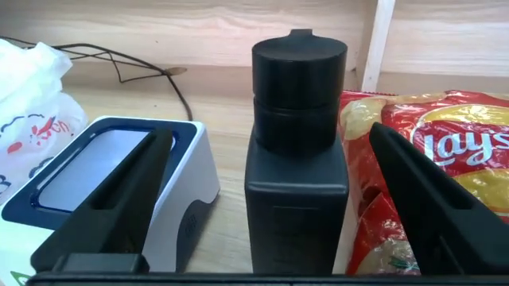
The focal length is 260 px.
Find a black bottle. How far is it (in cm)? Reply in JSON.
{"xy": [296, 186], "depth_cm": 8.0}
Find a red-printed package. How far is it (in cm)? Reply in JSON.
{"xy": [453, 121], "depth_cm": 14.0}
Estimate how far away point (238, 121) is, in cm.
32.3
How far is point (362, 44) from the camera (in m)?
0.369
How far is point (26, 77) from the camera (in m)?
0.236
